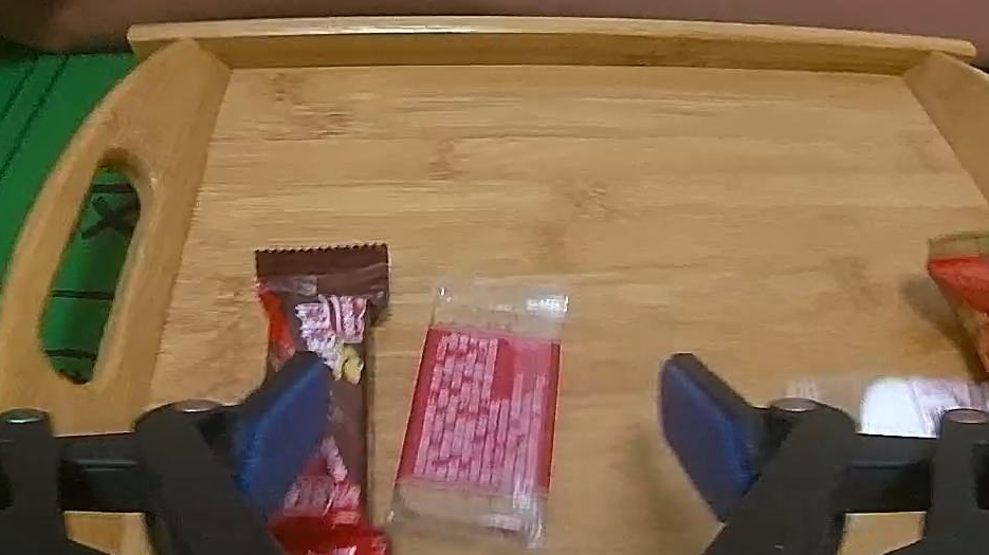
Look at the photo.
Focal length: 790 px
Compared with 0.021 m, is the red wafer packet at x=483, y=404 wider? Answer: Yes
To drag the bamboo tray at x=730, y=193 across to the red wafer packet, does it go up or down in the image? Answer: down
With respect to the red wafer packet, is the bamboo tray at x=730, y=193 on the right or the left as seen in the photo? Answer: right
